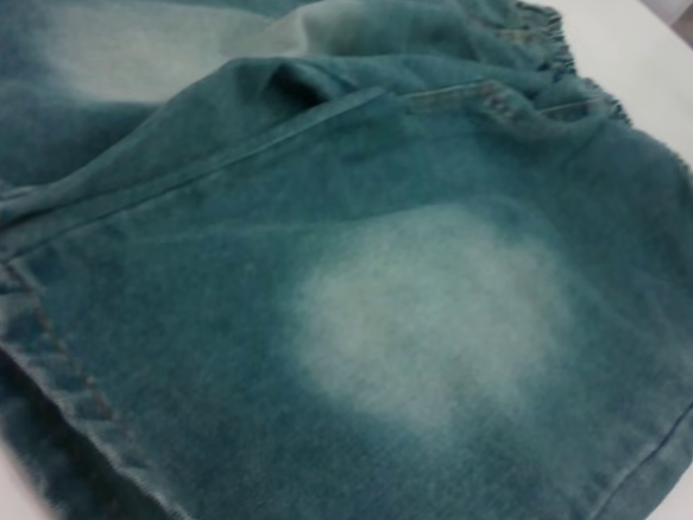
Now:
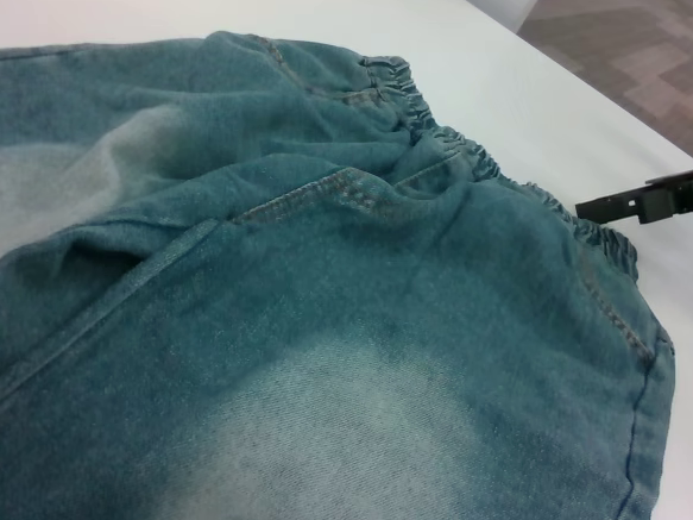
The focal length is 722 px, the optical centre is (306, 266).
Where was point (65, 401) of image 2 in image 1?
[251, 190]
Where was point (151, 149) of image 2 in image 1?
[333, 29]
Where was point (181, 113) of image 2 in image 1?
[362, 6]
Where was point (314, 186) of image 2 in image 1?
[462, 89]
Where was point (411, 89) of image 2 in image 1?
[560, 39]
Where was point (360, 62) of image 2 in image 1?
[517, 4]
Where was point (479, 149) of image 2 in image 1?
[616, 102]
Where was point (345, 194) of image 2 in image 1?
[487, 103]
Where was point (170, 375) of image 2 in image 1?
[328, 198]
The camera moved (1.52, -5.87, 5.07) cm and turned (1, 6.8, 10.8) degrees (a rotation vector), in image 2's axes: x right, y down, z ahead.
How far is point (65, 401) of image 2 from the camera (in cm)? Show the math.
In image 1: (251, 190)
Lens distortion: small
Without the rotation = (251, 190) rotated by (-1, -6.8, -10.8) degrees = (152, 221)
Shift in y = 221 - 401 = -180 px
Pixels from centre = 221 - 266 = -45 px
Depth = (focal length * move down - pixels from centre * move ahead) / shift = (722 * (-5.87) - (-45) * 5.07) / (-180) = (-4238.14 - (-228.15)) / (-180) = -4009.99 / (-180) = 22.3 cm
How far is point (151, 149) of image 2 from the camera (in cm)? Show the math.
In image 1: (333, 29)
Lens distortion: small
Without the rotation = (333, 29) rotated by (-1, -6.8, -10.8) degrees = (204, 49)
Shift in y = 49 - 149 = -100 px
Pixels from centre = 49 - 266 = -217 px
Depth = (focal length * move down - pixels from centre * move ahead) / shift = (722 * (-5.87) - (-217) * 5.07) / (-100) = (-4238.14 - (-1100.19)) / (-100) = -3137.95 / (-100) = 31.4 cm
